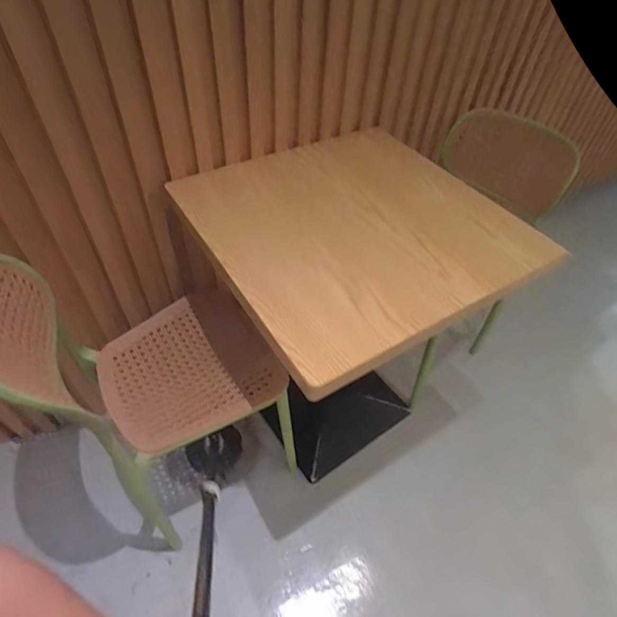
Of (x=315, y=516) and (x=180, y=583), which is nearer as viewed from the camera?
(x=180, y=583)

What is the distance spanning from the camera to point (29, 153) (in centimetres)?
77.0

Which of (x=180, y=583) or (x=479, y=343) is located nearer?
(x=180, y=583)

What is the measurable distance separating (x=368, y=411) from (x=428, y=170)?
74.5 centimetres

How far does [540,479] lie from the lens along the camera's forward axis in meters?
1.258

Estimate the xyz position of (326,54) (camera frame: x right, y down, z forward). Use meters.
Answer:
(0.041, -0.591, 0.971)

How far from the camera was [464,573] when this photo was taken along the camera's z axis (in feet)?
3.595

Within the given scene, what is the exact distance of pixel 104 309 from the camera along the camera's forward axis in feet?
4.727

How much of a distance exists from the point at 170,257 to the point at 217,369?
509mm

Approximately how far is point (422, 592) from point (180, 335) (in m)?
0.907

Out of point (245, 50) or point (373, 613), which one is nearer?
point (245, 50)

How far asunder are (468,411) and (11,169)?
1.394 metres

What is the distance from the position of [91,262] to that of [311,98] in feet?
2.598

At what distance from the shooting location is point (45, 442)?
1.201 m

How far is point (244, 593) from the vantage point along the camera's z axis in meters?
1.061

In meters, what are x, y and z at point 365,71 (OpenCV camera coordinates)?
(0.141, -0.581, 1.021)

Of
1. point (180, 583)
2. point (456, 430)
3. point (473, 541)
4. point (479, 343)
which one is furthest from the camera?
point (479, 343)

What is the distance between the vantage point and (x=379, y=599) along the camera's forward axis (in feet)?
3.523

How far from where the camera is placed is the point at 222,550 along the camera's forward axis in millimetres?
1108

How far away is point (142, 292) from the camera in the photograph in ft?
4.713

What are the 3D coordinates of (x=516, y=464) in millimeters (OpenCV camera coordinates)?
(642, 482, 1289)

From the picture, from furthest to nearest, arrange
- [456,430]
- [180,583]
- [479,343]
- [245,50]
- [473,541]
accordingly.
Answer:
[479,343] > [456,430] > [473,541] > [180,583] > [245,50]

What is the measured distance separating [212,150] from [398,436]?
1028 millimetres
